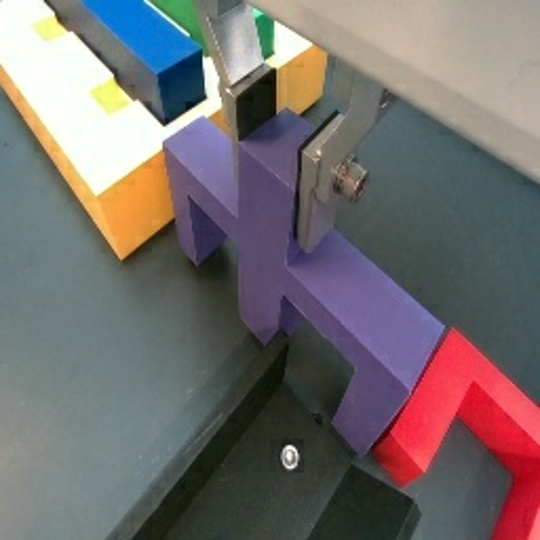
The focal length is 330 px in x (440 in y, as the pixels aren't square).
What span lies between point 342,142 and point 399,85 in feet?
0.122

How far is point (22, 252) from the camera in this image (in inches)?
9.44

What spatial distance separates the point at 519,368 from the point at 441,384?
8.3 cm

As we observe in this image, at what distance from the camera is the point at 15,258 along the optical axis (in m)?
0.237

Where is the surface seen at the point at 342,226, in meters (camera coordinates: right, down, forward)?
(0.063, -0.026, 0.263)

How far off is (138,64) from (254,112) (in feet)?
0.415

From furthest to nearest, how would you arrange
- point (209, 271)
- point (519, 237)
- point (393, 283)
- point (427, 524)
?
point (519, 237) > point (209, 271) > point (427, 524) > point (393, 283)

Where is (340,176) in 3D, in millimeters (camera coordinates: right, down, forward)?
(26, -24, 113)

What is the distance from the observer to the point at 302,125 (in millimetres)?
146

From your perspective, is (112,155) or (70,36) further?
(70,36)

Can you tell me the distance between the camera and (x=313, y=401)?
19.9cm

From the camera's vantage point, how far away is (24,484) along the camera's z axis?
0.173 meters

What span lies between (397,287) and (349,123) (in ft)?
0.234

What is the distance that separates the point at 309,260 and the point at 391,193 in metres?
0.162

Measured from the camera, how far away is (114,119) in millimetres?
227

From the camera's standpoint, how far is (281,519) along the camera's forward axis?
0.165 m

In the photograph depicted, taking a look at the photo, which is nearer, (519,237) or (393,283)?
(393,283)

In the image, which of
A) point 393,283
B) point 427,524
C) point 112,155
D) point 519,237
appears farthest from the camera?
point 519,237

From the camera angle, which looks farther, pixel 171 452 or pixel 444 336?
pixel 444 336

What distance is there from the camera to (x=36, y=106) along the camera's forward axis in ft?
0.756

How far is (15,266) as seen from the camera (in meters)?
0.234

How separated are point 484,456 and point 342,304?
0.124m

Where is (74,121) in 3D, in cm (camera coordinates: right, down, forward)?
(-13.0, -7.7, 22.5)
